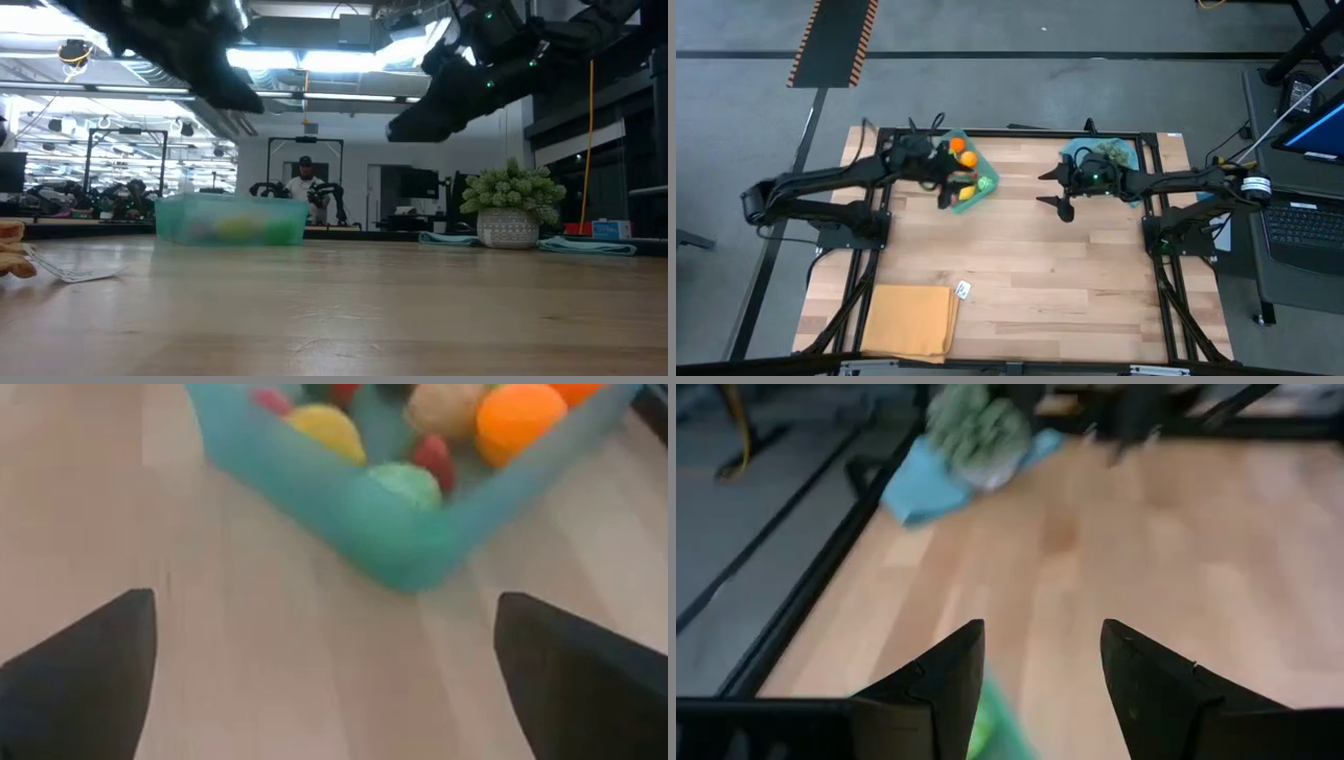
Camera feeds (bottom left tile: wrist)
How big is the gap between the gripper tips and the tray seen at (283, 449)? [centimetres] Just the number. 21.8
